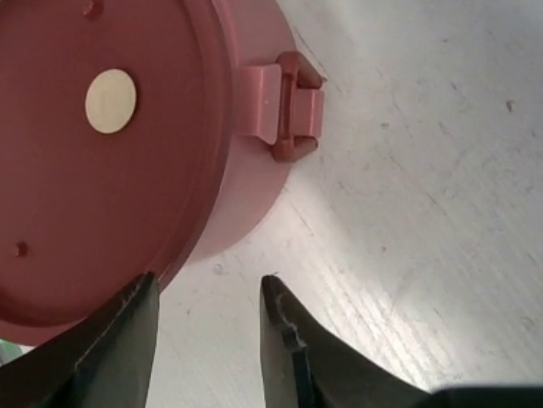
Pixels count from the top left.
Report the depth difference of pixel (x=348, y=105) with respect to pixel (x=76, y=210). 3.7 centimeters
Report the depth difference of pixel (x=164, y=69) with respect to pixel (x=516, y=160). -2.9 centimeters
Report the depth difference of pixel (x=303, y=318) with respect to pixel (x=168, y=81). -6.2 centimeters
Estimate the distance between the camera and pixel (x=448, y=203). 21.3 centimeters
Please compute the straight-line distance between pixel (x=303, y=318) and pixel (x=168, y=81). 9.5 centimeters
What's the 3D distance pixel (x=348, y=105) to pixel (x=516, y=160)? 6.4 centimeters
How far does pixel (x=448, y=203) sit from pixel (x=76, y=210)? 13.4 centimeters
